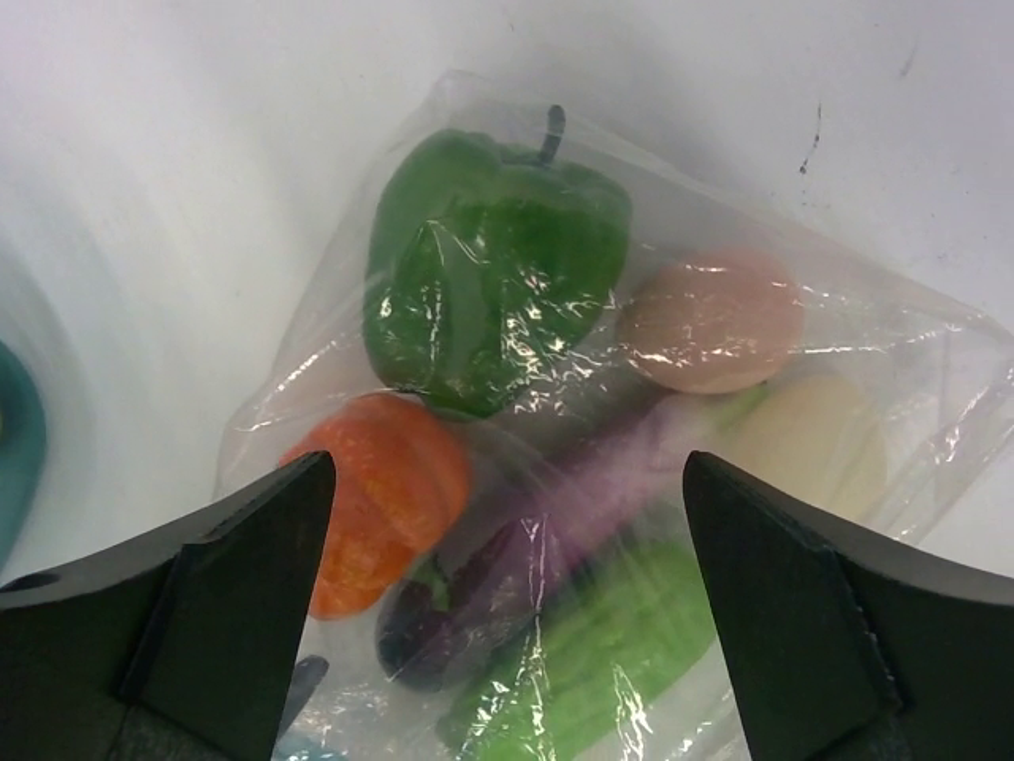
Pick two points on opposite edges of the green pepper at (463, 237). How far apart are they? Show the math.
True span ≈ 7.1 cm
Opposite edges: (403, 163), (561, 357)
Apparent span = √((561 - 403)² + (357 - 163)²) = 250 px
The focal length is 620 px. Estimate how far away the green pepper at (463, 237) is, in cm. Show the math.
Distance = focal length × true span / apparent span = 620 × 7.1 / 250 = 17.6 cm
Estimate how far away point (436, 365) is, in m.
0.181
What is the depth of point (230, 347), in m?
0.263
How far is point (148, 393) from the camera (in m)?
0.274
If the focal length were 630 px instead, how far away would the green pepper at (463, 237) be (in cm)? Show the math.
Distance = focal length × true span / apparent span = 630 × 7.1 / 250 = 17.9 cm
